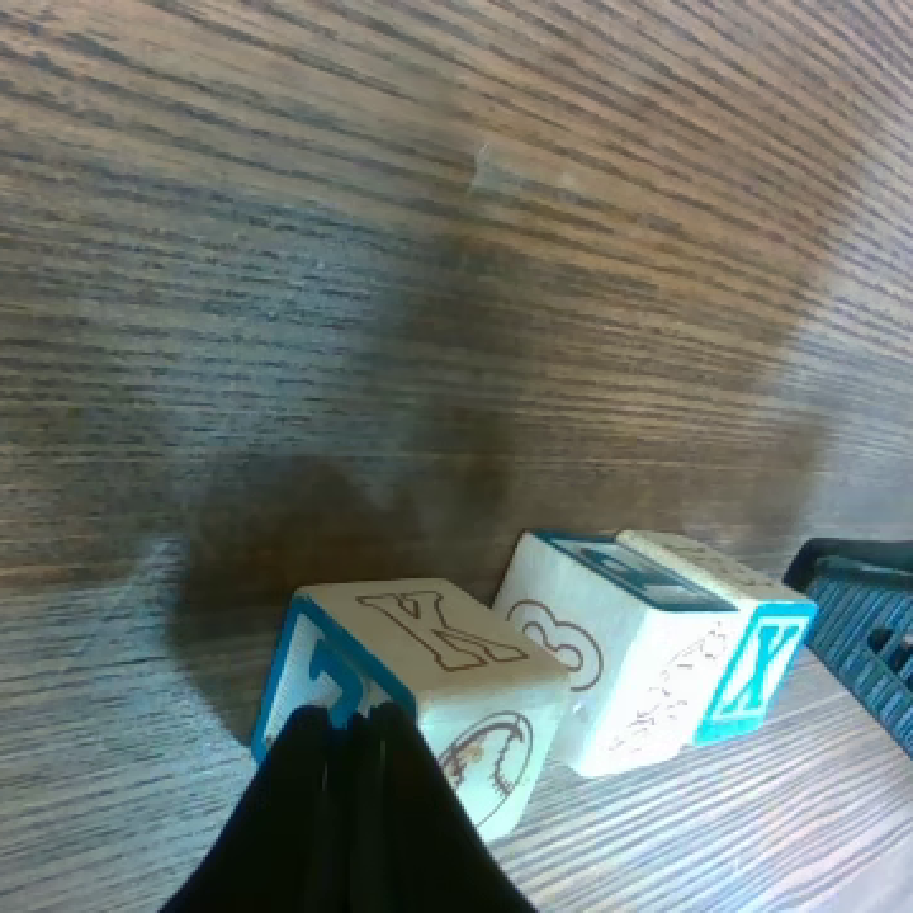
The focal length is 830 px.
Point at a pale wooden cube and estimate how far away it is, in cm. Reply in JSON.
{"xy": [399, 642], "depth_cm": 10.9}
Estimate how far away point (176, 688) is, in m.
0.113
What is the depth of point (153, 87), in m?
0.082
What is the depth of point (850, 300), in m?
0.186
